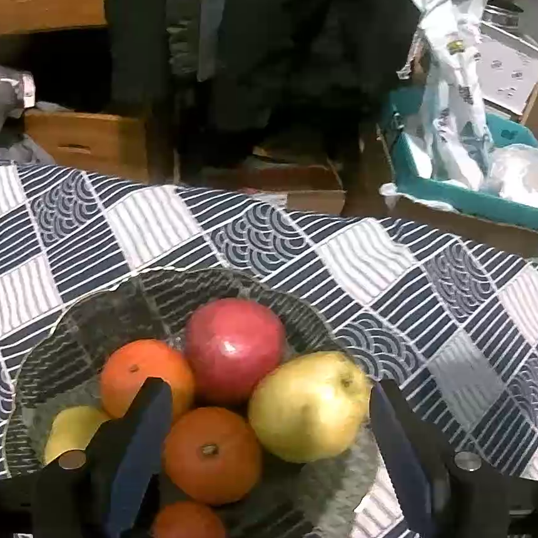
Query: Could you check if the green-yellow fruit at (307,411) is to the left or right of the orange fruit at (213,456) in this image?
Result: Right.
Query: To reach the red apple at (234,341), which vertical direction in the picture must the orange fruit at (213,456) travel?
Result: Up.
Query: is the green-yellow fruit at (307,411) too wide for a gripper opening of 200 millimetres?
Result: No.
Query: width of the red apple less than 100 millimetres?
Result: Yes.
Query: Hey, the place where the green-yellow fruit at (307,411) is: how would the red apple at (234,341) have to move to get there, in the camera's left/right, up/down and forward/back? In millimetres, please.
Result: Right 42 millimetres; down 33 millimetres; back 39 millimetres.
